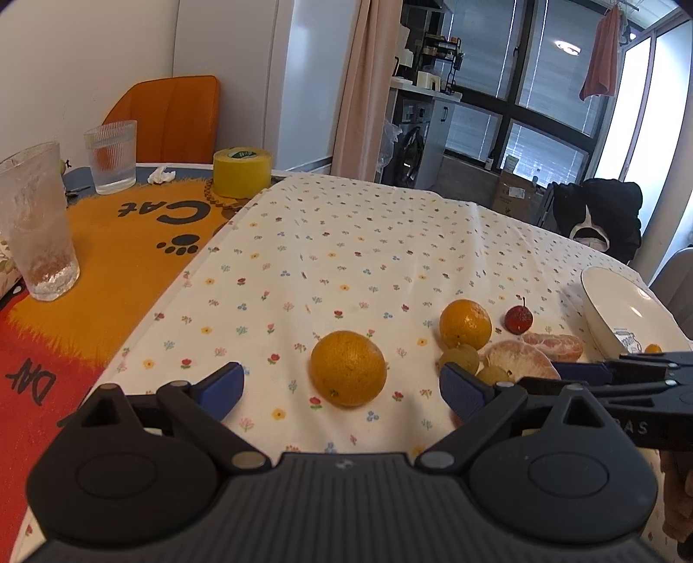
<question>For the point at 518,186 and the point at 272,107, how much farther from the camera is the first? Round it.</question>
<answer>137 cm</answer>
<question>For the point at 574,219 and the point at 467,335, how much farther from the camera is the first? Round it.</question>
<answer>78 cm</answer>
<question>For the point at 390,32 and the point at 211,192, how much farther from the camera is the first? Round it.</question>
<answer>52 cm</answer>
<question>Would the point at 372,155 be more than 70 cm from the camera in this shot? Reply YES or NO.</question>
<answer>YES</answer>
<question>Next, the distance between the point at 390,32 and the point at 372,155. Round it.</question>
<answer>53 cm</answer>
